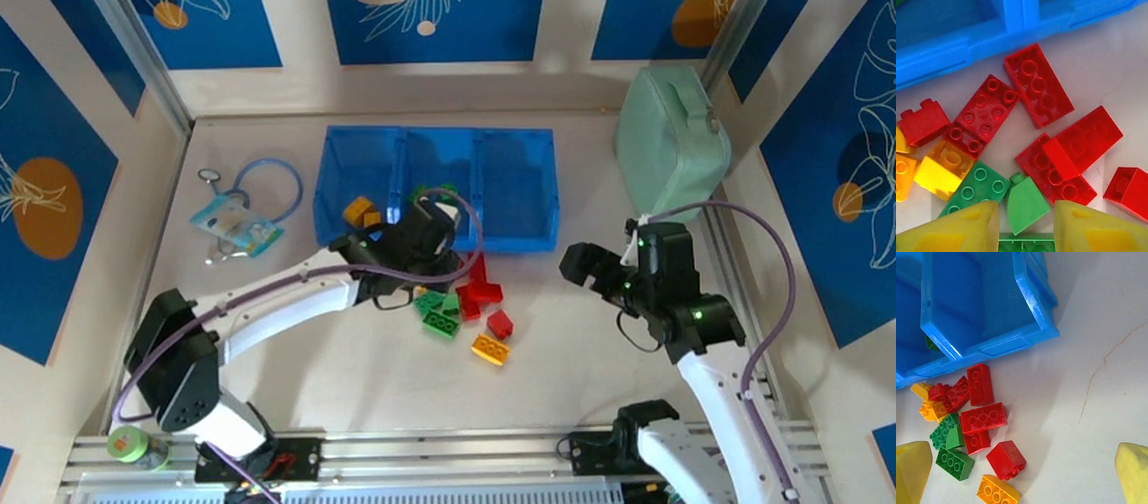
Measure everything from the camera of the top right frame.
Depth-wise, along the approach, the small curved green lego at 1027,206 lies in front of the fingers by 8 cm.
